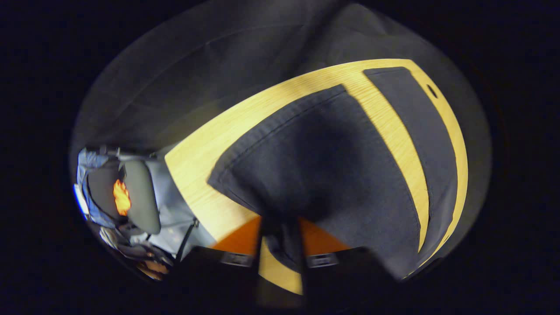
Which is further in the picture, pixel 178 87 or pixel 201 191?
pixel 178 87

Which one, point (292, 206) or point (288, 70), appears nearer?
point (292, 206)

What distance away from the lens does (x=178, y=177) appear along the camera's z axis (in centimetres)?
14.1

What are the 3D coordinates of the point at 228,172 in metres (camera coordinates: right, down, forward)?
(-0.053, 0.014, 0.137)

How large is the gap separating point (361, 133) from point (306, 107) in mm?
73

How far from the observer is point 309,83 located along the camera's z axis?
0.485 ft

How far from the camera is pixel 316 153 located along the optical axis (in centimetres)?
14.1

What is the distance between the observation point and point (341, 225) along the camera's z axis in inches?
5.32

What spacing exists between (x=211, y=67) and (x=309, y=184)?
0.563m

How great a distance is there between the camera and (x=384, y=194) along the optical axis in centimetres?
13.8

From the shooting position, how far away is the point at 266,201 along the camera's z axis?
0.138 m

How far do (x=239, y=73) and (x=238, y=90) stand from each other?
5.03 inches

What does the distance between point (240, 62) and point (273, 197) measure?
56.8 centimetres

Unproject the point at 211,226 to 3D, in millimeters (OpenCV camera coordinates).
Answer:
(-83, 92, 140)

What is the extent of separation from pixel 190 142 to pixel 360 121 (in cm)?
20.7

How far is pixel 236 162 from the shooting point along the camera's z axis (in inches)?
5.45

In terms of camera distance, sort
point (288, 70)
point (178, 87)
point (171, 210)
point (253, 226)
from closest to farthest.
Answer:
point (253, 226), point (178, 87), point (288, 70), point (171, 210)

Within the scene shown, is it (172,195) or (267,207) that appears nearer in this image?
(267,207)

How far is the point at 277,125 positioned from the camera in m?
0.141

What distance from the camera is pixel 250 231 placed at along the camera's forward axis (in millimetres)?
103

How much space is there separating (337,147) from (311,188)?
0.190 feet

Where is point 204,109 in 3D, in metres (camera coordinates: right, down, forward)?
(-0.408, -0.315, 0.642)

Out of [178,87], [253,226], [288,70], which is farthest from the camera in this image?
[288,70]
